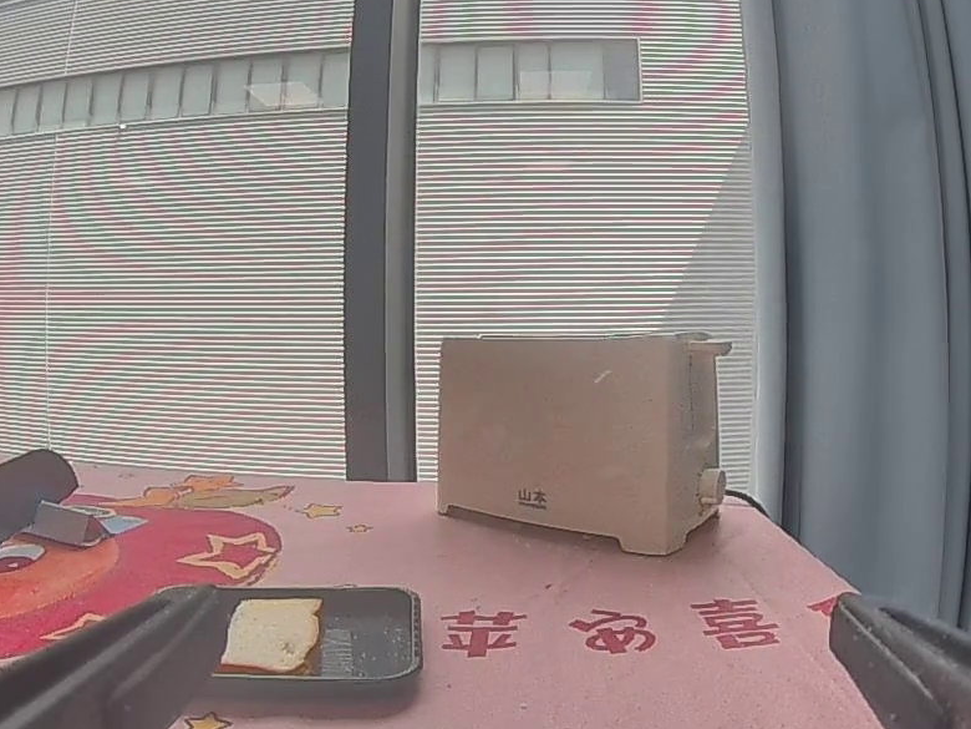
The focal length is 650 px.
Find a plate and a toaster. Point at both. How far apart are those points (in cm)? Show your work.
Plate: pixel (381, 671), depth ≈ 28.1 cm
Toaster: pixel (578, 438), depth ≈ 48.9 cm
Gap in the image plane ≈ 12.6 cm
Depth gap = 48.9 − 28.1 = 20.8 cm
Total distance = √(gap in the image plane² + depth gap²) = √(12.6² + 20.8²) = 24.3 cm
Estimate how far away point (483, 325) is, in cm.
102.4
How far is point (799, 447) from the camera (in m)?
0.80
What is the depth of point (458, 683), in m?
0.28
